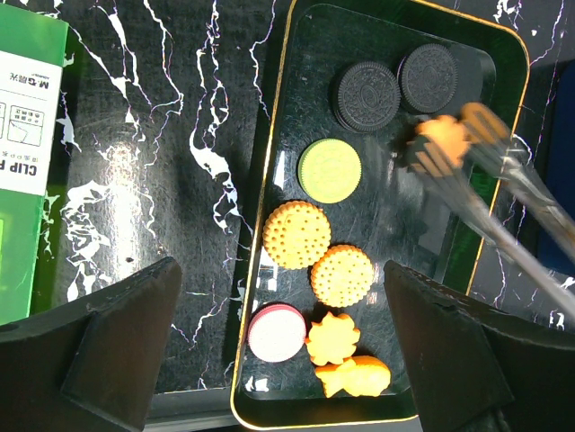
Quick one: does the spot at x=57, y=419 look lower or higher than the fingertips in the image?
lower
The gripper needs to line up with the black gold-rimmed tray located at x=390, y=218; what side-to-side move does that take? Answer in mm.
right 80 mm
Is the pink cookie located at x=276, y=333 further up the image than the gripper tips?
no
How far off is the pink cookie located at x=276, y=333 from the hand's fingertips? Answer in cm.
12.9 cm
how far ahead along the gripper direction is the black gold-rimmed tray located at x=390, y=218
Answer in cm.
9.5 cm
